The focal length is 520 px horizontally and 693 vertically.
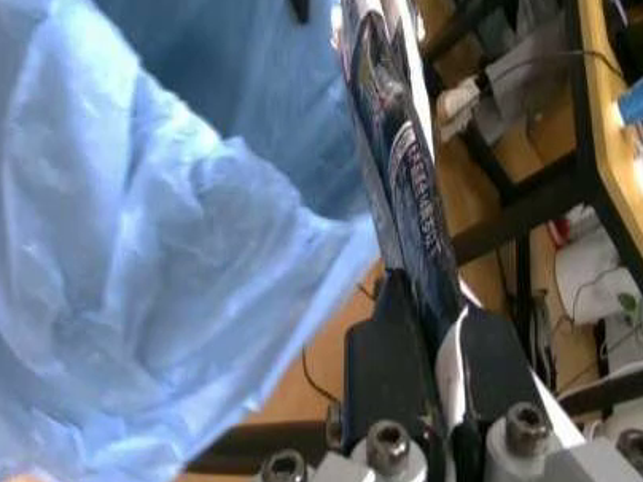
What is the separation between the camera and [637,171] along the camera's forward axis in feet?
4.253

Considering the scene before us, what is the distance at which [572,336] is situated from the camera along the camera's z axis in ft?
8.579

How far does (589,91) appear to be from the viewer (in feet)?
4.139

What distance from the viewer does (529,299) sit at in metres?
2.062

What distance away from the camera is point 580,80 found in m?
1.331

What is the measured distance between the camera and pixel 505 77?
6.121 ft

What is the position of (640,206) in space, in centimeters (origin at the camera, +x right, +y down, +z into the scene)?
(80.2, -6.7, 123.6)

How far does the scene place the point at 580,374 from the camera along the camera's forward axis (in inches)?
100.53

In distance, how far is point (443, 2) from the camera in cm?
254.2

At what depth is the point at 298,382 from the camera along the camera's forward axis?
1.294 metres
